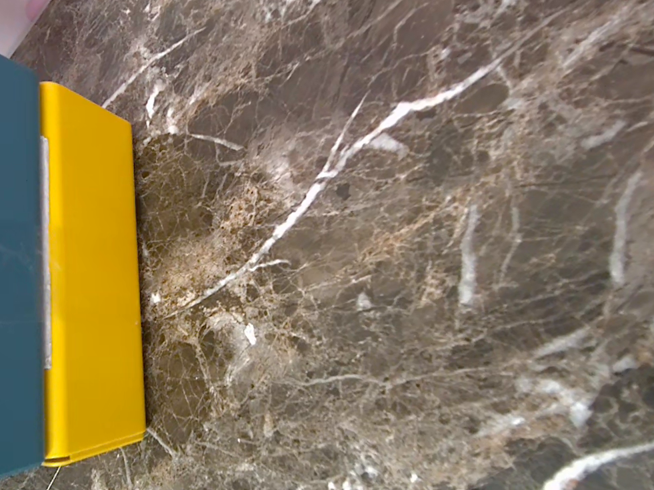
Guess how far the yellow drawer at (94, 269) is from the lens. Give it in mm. 244 mm
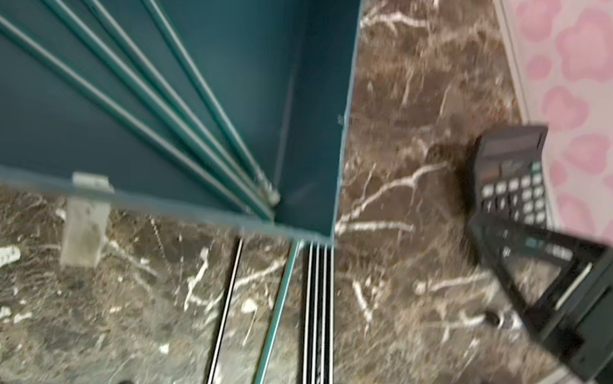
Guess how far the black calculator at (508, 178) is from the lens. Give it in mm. 506 mm
